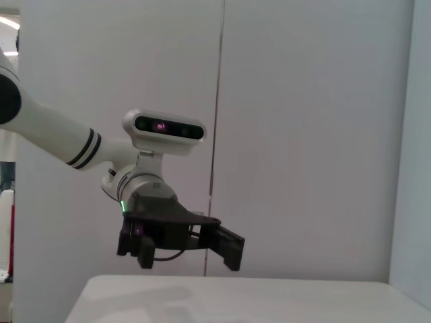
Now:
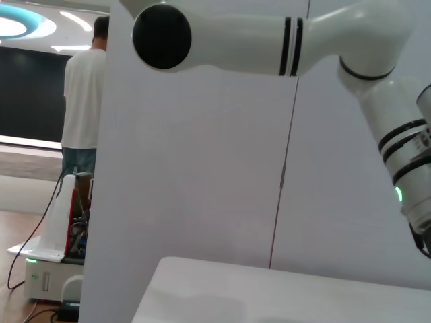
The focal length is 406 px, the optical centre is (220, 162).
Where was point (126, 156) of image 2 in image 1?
[47, 174]
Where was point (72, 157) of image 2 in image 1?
[9, 170]
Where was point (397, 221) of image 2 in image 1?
[324, 216]
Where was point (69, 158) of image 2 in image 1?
[7, 171]
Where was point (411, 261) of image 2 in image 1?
[340, 254]
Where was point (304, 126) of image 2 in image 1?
[229, 131]
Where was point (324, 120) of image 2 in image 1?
[247, 124]
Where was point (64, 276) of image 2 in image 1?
[9, 298]
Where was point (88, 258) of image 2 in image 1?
[16, 283]
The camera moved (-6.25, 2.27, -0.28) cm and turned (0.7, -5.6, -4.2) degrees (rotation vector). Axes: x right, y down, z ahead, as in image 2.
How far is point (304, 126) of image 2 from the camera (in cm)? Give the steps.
Match in image 1: (229, 131)
Lens distortion: small
Without the rotation = (229, 131) rotated by (-0.7, 5.6, 4.2) degrees = (271, 138)
Parallax in x = 271 − 304 = -33 px
Pixels from centre = 271 − 220 = 51 px
Depth = (focal length × move right − pixels from centre × move ahead) / parallax = (406 × (-6.25) − 51 × (-0.28)) / (-33) = (-2537.5 − (-14.28)) / (-33) = -2523.22 / (-33) = 76.5 cm
